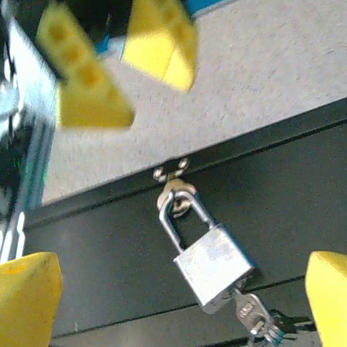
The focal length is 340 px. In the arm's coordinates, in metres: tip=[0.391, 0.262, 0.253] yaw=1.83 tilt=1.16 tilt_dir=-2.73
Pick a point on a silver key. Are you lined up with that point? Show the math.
Silver key: pixel (253, 314)
Spot straight below the gripper: (236, 319)
Gap right in the picture: about 0.008 m
Gap up in the picture: about 0.001 m
Picture right, in the arm's axes = (cos(yaw), sin(yaw)) = (cos(1.83), sin(1.83)) = (-0.256, 0.967)
Picture up, in the arm's axes = (-sin(yaw), cos(yaw)) = (-0.967, -0.256)
Move = gap right * picture right + gap up * picture up = 0.008 * (-0.256, 0.967) + 0.001 * (-0.967, -0.256) = (-0.003, 0.007) m
New position = tip + move = (0.391, 0.262) + (-0.003, 0.007) = (0.388, 0.269) m
Length of the move = sqrt((-0.003)^2 + 0.007^2) = 0.008 m
Lined up (within 0.02 m)? 0.008 < 0.02, so yes
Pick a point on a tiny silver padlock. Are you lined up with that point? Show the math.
Tiny silver padlock: pixel (212, 266)
Spot straight below the gripper: (236, 319)
Gap right in the picture: about -0.006 m
Gap up in the picture: about 0.019 m
Picture right, in the arm's axes = (cos(yaw), sin(yaw)) = (cos(1.83), sin(1.83)) = (-0.256, 0.967)
Picture up, in the arm's axes = (-sin(yaw), cos(yaw)) = (-0.967, -0.256)
Move = gap right * picture right + gap up * picture up = -0.006 * (-0.256, 0.967) + 0.019 * (-0.967, -0.256) = (-0.017, -0.011) m
New position = tip + move = (0.391, 0.262) + (-0.017, -0.011) = (0.374, 0.251) m
Length of the move = sqrt((-0.017)^2 + (-0.011)^2) = 0.02025 m
Lined up (within 0.02 m)? 0.02025 >= 0.02, so no
